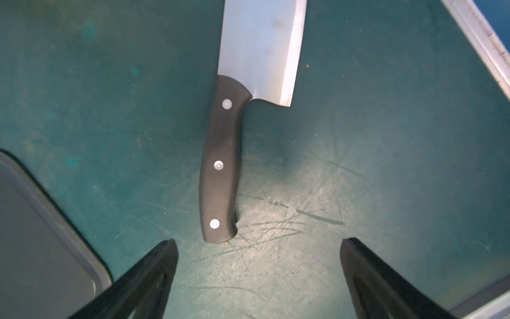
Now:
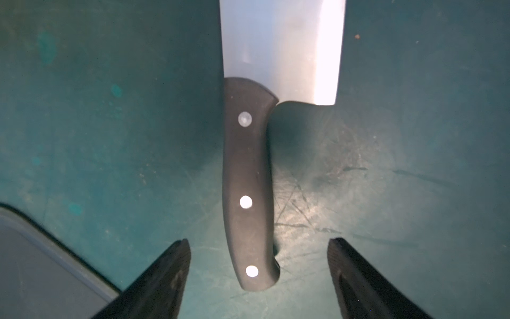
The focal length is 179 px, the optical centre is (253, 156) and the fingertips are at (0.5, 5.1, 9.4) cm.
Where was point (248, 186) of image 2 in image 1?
[222, 153]
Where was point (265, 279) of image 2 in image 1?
[224, 233]
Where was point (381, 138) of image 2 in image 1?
[319, 136]
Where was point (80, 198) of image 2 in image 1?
[79, 154]
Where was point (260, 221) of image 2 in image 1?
[227, 181]
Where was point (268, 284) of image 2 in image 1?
[226, 237]
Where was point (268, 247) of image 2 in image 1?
[230, 207]
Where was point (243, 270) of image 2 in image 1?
[207, 223]
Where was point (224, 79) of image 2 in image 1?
[217, 76]
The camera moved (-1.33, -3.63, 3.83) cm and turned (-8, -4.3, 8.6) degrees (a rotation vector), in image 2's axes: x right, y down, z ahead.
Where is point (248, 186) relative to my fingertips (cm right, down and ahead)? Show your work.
Match in image 1: (222, 153)
Lens distortion: small
Corrected for the turn = (222, 153) rotated by (8, 4.3, -8.6) degrees = (233, 132)
Parallax in y = 132 - 186 = -54 px
Pixels from centre = 132 - 156 = -24 px
Depth = (focal length · move down - pixels from centre · move ahead) / parallax = (179 · (-3.63) - (-24) · 3.83) / (-54) = (-649.77 - (-91.92)) / (-54) = -557.85 / (-54) = 10.3 cm
Right of the camera = (x - centre x) · depth / focal length = (248 - 253) · 10.3 / 179 = -0.3 cm
Down from the camera = (y - centre y) · depth / focal length = (186 - 156) · 10.3 / 179 = 1.7 cm
Offset = (right, down, depth) - fingertips = (-0.3, 1.7, 10.3) - (0.5, 5.1, 9.4) = (-0.8, -3.4, 0.9) cm
Between the fingers? no
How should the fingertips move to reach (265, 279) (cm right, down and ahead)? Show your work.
Match in image 1: (224, 233)
Lens distortion: small
Corrected for the turn = (224, 233) rotated by (8, 4.3, -8.6) degrees = (248, 207)
Parallax in y = 207 - 279 = -72 px
Pixels from centre = 207 - 156 = 51 px
Depth = (focal length · move down - pixels from centre · move ahead) / parallax = (179 · (-3.63) - 51 · 3.83) / (-72) = (-649.77 - 195.33) / (-72) = -845.1 / (-72) = 11.7 cm
Right of the camera ≈ 0.8 cm
Down from the camera ≈ 7.5 cm
Offset = (right, down, depth) - fingertips = (0.8, 7.5, 11.7) - (0.5, 5.1, 9.4) = (0.3, 2.4, 2.3) cm
Between the fingers? no
